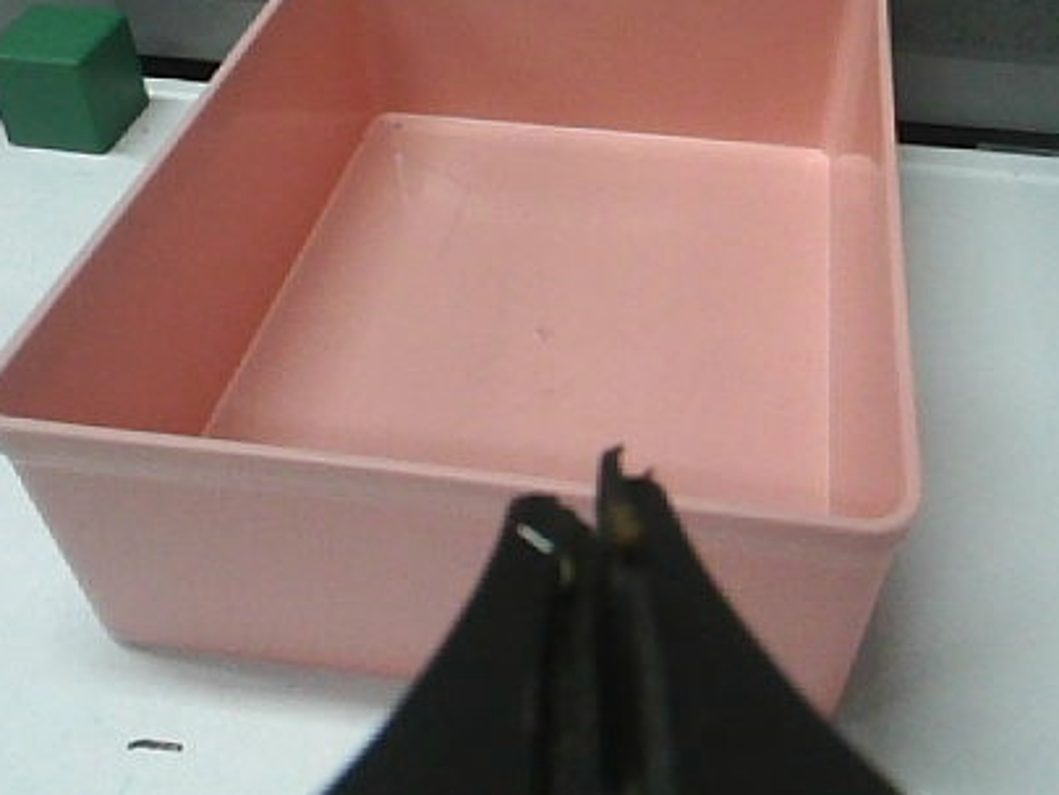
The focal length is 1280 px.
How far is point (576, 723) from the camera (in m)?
0.087
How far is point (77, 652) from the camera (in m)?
0.391
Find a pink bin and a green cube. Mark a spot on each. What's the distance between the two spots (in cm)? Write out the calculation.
Pink bin: at (519, 200), depth ≈ 56.5 cm
Green cube: at (61, 69), depth ≈ 57.2 cm
Gap across the image ≈ 21.1 cm
Depth gap = 57.2 - 56.5 = 0.7 cm
Straight-line distance = sqrt(gap across the image^2 + depth gap^2) = sqrt(21.1^2 + 0.7^2) = 21.1 cm
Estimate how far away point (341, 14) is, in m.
0.564
